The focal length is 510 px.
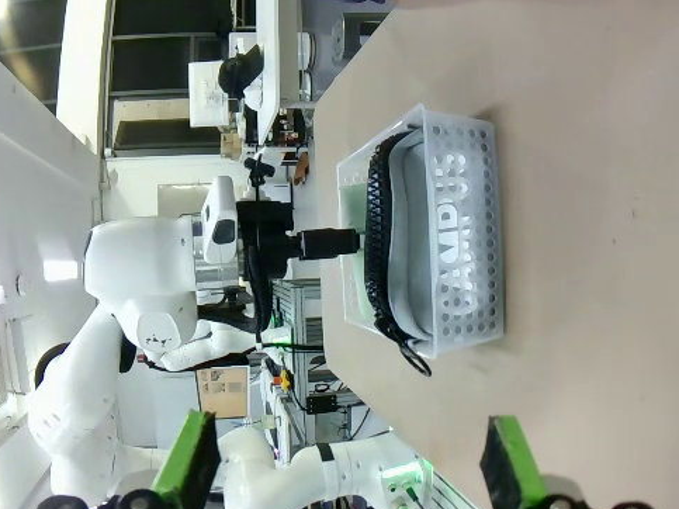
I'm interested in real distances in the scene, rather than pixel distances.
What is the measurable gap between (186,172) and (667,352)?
5572 millimetres

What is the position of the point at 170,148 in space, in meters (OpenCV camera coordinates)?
(-1.831, -1.174, 5.320)

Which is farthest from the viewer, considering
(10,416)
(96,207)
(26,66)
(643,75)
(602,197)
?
(96,207)

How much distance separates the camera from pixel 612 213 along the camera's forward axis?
325 millimetres

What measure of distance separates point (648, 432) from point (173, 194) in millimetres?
5599

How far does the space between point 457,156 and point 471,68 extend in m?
0.130

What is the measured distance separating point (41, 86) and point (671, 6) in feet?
17.877

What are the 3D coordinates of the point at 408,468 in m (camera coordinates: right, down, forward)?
(0.146, 0.440, 0.989)

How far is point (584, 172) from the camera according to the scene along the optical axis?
0.351m

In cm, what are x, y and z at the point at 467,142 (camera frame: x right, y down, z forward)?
(11.5, -10.0, 44.4)

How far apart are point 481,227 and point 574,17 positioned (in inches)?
7.87

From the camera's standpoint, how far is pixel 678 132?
0.822 feet

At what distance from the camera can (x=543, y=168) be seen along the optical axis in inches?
15.93

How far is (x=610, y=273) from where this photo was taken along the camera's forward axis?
33.2 cm

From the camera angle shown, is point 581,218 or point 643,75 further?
point 581,218

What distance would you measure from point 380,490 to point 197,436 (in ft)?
3.191

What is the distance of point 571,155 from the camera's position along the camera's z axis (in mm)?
364

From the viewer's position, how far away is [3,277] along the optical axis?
317.9cm

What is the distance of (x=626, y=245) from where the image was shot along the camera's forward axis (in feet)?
1.032

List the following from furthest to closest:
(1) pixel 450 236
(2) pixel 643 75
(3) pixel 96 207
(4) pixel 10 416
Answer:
(3) pixel 96 207 > (4) pixel 10 416 > (1) pixel 450 236 > (2) pixel 643 75

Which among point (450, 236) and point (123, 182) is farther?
point (123, 182)

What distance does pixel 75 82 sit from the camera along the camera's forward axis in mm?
4544

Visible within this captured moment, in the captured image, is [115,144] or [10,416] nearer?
[10,416]
